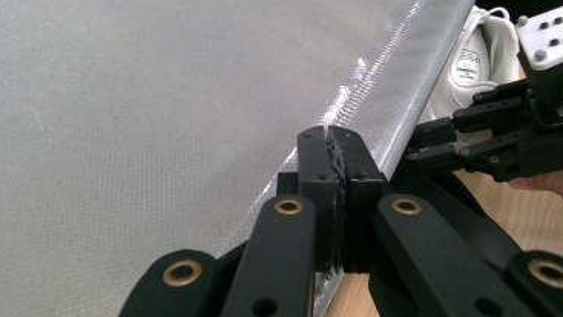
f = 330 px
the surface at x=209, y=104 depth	13 centimeters
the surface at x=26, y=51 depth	13 centimeters
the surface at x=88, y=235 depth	10 centimeters
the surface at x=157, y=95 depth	13 centimeters
